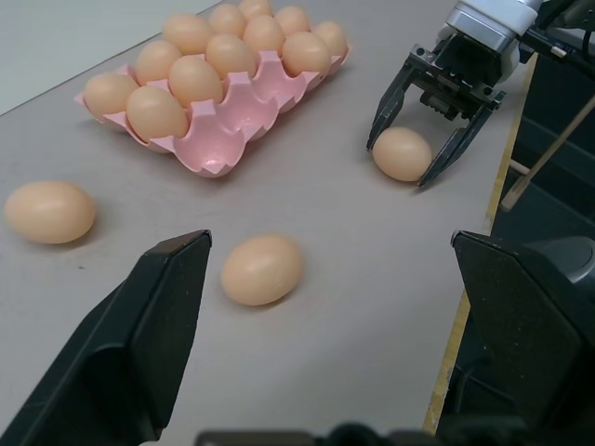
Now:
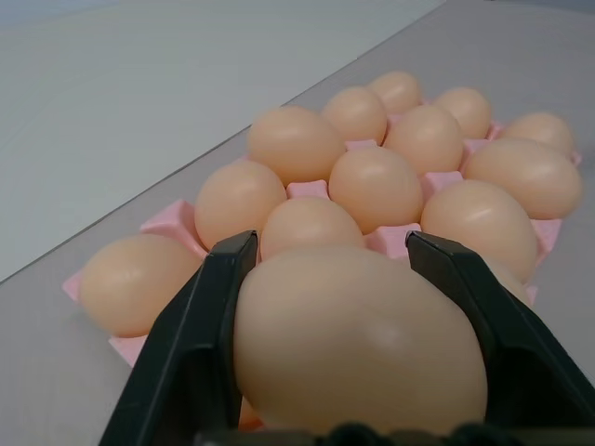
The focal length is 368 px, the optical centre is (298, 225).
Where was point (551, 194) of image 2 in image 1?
[314, 60]
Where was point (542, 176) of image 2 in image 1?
[310, 51]
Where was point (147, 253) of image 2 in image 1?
[115, 80]
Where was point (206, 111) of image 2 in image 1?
[138, 20]
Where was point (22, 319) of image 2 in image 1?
[48, 126]
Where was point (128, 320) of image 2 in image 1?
[110, 105]
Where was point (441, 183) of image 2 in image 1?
[265, 56]
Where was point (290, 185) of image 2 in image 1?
[186, 56]
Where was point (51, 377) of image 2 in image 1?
[72, 146]
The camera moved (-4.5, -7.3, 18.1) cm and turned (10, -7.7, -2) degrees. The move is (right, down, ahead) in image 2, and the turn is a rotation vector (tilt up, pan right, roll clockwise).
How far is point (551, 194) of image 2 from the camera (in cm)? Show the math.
In image 1: (314, 60)
Lens distortion: small
Without the rotation = (314, 60) rotated by (-10, 7.7, 2) degrees = (366, 132)
Parallax in x = 366 - 551 = -185 px
Pixels from centre = 366 - 298 = 68 px
Depth = (focal length × move right - pixels from centre × move ahead) / parallax = (368 × (-4.5) - 68 × 18.1) / (-185) = (-1656 - 1230.8) / (-185) = -2886.8 / (-185) = 15.6 cm
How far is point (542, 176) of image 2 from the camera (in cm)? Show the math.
In image 1: (310, 51)
Lens distortion: small
Without the rotation = (310, 51) rotated by (-10, 7.7, 2) degrees = (363, 124)
Parallax in x = 363 - 542 = -179 px
Pixels from centre = 363 - 298 = 65 px
Depth = (focal length × move right - pixels from centre × move ahead) / parallax = (368 × (-4.5) - 65 × 18.1) / (-179) = (-1656 - 1176.5) / (-179) = -2832.5 / (-179) = 15.8 cm
